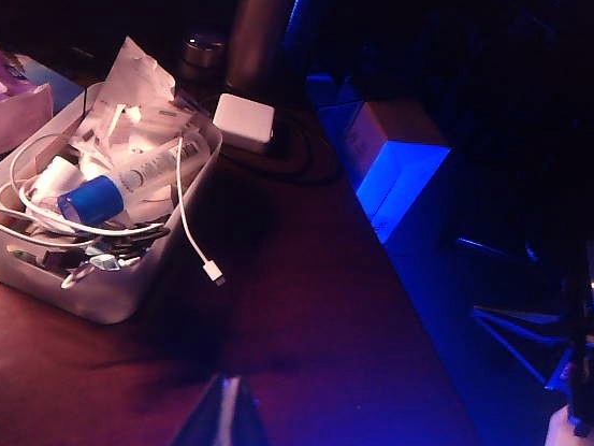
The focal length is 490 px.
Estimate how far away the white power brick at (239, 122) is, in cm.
63.9
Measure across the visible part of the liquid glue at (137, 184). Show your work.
Real size ≈ 3.5 cm
Opposite edges: (127, 164), (144, 197)
Apparent size = √((144 - 127)² + (197 - 164)²) = 37 px
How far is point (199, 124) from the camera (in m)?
0.507
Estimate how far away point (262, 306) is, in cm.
48.8
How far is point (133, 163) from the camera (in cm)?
44.9
